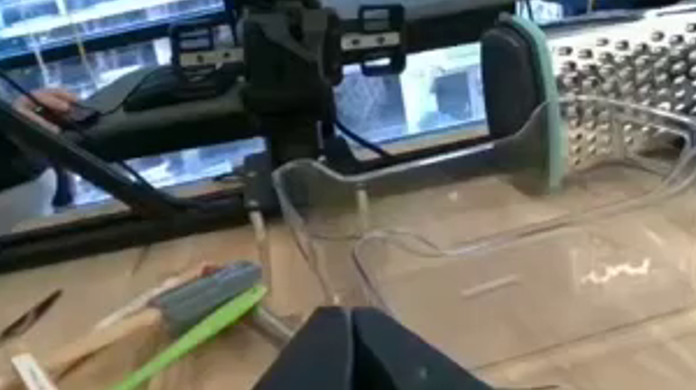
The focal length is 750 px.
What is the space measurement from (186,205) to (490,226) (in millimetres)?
307

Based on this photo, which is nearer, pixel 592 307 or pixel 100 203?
pixel 592 307

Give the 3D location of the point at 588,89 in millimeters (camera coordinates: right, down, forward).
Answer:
(207, -92, 674)

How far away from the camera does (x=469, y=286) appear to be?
1.828 feet

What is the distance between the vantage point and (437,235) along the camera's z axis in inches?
25.88

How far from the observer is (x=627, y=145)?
703mm

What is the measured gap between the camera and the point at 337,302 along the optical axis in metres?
0.56

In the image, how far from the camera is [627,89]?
685 millimetres

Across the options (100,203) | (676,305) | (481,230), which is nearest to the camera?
(676,305)

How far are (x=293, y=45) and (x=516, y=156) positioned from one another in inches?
10.67

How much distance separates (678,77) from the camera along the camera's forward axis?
0.69 meters

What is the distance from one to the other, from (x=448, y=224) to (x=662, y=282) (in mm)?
201

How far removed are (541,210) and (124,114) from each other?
26.62 inches

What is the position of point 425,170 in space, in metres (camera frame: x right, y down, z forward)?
(0.077, -0.024, 0.773)

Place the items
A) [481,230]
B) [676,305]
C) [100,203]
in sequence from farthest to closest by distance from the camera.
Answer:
[100,203]
[481,230]
[676,305]

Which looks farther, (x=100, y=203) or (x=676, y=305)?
(x=100, y=203)

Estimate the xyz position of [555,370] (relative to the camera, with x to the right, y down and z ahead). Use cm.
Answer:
(11.9, 10.1, 44.3)

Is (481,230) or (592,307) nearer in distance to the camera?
(592,307)

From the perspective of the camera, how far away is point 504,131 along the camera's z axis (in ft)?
2.38

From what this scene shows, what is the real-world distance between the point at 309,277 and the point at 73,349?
0.20 m

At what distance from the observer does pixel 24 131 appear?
711 mm

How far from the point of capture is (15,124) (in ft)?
2.32

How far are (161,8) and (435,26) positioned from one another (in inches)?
110.57
